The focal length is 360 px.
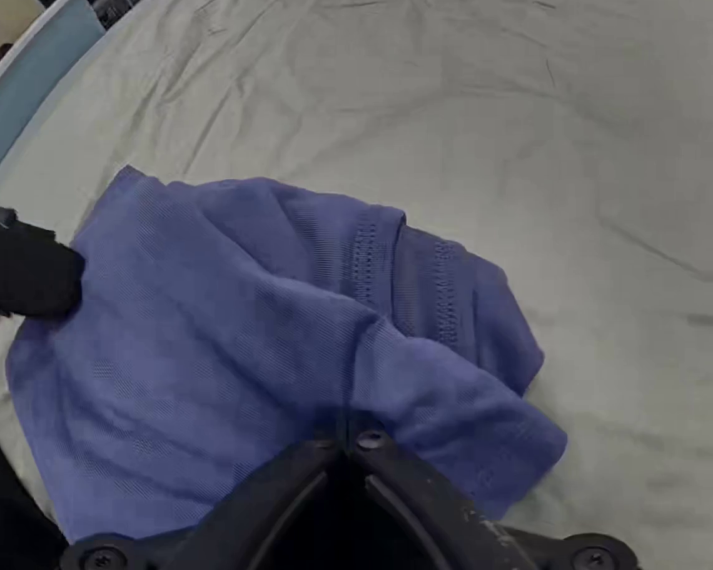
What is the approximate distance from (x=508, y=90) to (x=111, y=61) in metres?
0.589

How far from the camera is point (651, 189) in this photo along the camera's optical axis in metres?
0.115

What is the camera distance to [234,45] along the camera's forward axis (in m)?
0.266

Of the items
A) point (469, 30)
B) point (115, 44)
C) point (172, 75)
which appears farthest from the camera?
point (115, 44)

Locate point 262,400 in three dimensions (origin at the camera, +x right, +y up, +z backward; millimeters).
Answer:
(-33, -42, -120)

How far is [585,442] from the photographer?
0.094 m

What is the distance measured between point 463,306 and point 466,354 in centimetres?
1.7

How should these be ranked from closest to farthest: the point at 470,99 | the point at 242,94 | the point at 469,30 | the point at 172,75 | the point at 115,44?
the point at 470,99
the point at 469,30
the point at 242,94
the point at 172,75
the point at 115,44

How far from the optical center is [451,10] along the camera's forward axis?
20.1cm

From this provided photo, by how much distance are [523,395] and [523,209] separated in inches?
2.85

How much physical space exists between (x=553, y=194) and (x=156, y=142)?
0.272m

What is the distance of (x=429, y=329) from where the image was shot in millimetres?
115

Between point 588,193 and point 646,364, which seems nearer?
point 646,364

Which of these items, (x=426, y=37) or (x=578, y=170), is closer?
(x=578, y=170)

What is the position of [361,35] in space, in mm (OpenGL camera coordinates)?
(4, 179, -213)

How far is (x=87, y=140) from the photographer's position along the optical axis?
29.1cm

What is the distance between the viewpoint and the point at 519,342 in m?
0.108

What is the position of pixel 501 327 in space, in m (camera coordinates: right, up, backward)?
(0.048, -0.015, -0.110)

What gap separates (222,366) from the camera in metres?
0.124

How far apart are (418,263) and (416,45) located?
16.2 cm

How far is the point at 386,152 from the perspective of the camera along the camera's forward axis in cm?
16.1

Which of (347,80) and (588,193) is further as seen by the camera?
(347,80)

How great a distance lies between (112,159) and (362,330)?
0.285 m
